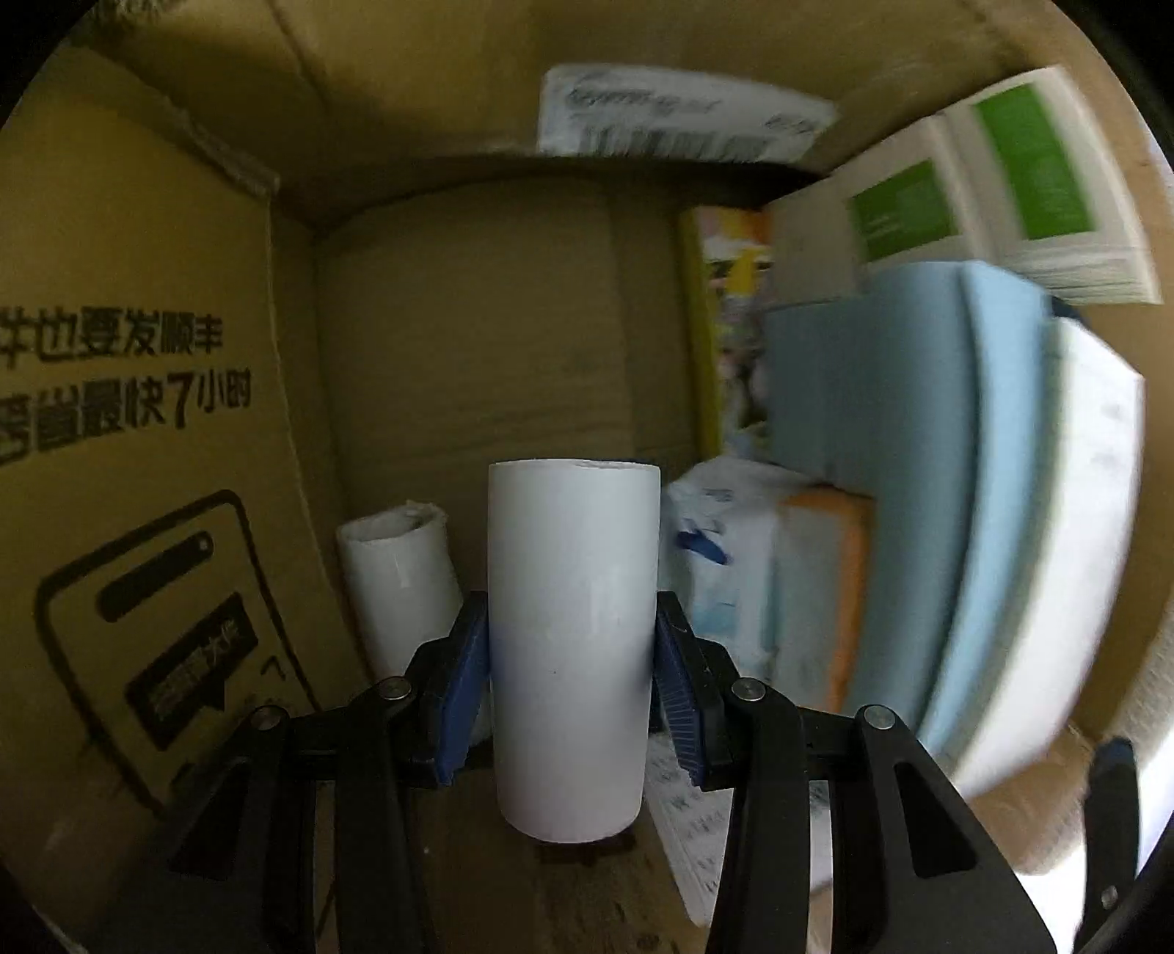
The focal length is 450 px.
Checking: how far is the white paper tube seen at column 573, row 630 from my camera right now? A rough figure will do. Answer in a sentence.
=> That's 4 inches.
